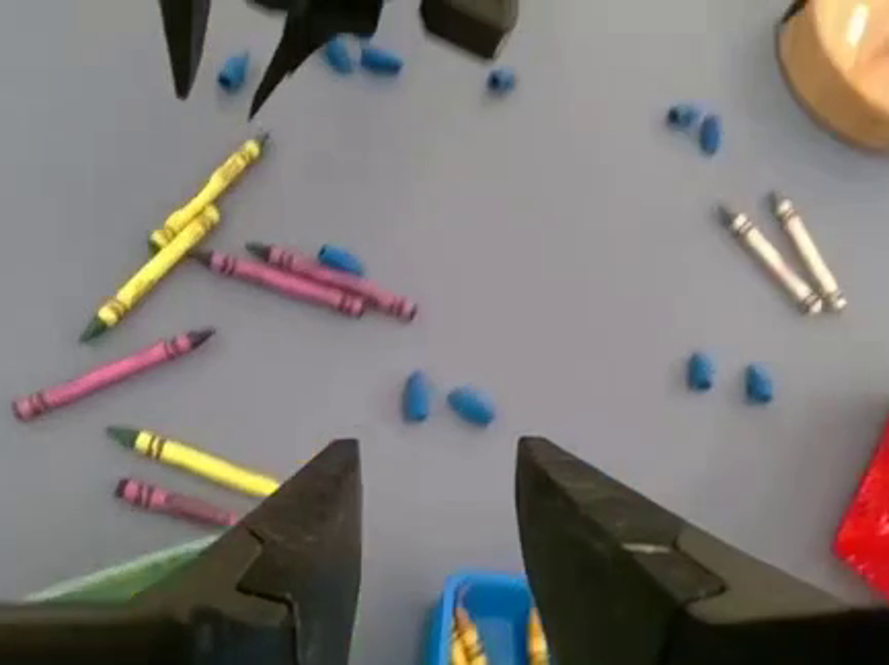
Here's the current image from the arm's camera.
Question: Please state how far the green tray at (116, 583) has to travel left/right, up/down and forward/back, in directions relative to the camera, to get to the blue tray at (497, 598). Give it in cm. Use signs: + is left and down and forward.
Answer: (-14.4, 2.1, 4.6)

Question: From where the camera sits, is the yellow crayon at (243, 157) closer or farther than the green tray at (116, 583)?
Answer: farther

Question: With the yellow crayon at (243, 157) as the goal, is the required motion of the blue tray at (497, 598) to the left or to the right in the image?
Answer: left

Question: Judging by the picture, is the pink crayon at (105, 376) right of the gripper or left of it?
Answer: left

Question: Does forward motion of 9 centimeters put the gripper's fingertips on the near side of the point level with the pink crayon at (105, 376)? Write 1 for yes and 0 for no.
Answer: 1

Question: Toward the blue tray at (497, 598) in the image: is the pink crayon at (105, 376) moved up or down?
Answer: down

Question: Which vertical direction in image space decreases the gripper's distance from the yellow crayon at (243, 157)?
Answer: up

